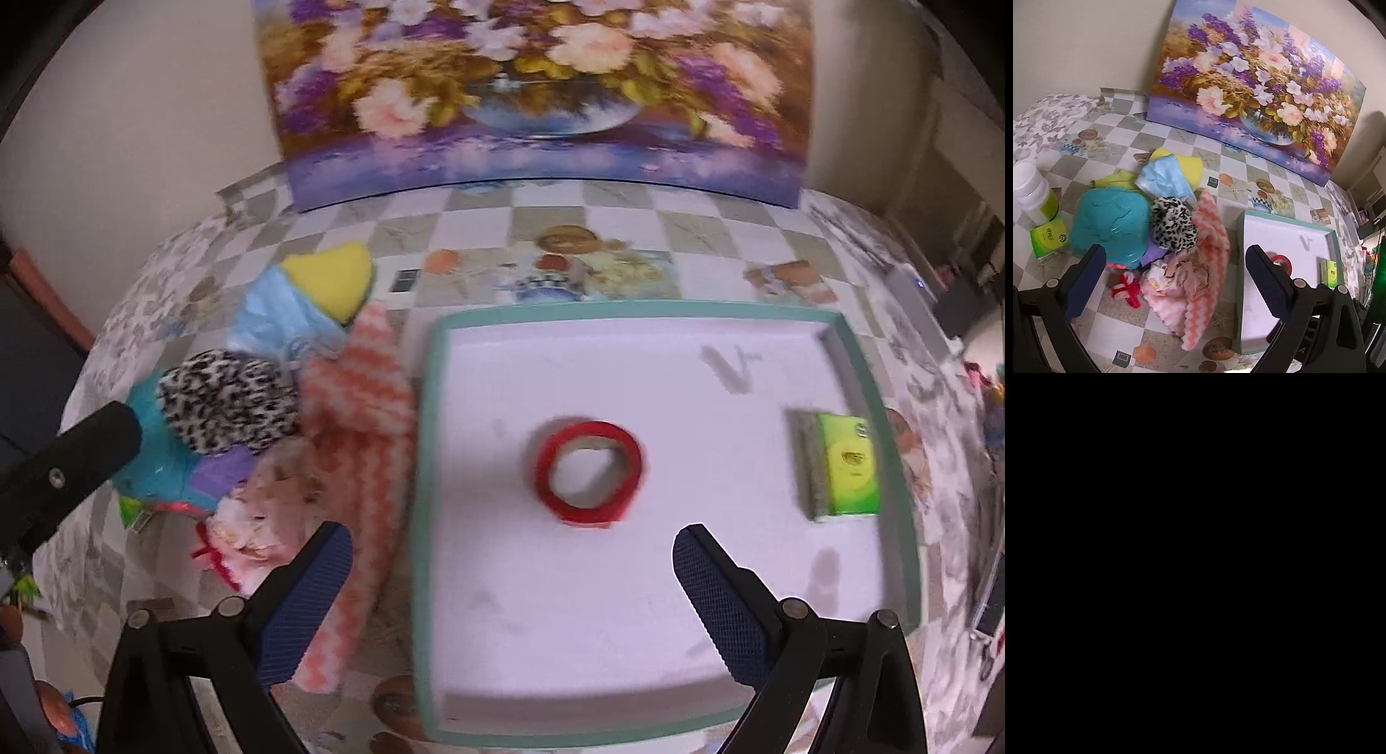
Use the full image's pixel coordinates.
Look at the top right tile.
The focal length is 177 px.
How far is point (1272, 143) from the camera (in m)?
0.40
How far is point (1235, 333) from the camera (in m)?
0.18
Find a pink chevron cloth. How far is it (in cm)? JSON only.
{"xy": [1205, 269], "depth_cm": 21.5}
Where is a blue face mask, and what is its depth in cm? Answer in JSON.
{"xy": [1164, 178], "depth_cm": 26.7}
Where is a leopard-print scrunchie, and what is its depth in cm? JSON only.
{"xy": [1174, 227], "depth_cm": 16.2}
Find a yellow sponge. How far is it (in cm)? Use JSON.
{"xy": [1190, 166], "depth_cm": 30.9}
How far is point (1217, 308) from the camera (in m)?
0.21
